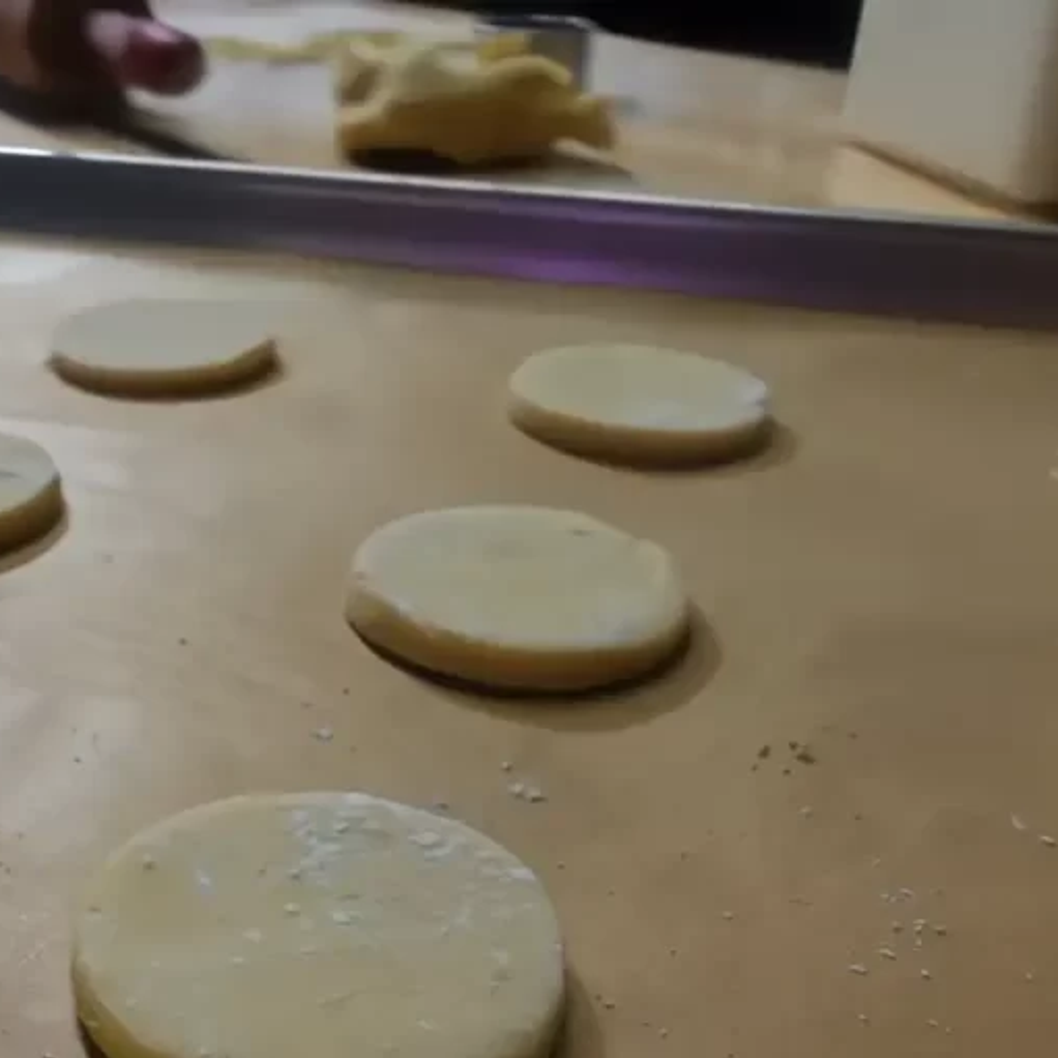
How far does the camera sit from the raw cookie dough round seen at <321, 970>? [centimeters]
Depth: 32 cm.
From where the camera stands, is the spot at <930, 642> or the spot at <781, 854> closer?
The spot at <781, 854> sits closer.
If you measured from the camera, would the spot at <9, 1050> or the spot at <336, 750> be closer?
Looks like the spot at <9, 1050>.
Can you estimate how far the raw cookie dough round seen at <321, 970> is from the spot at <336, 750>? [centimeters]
My estimate is 7 cm.
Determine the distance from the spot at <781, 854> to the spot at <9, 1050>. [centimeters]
Roughly 12 cm.
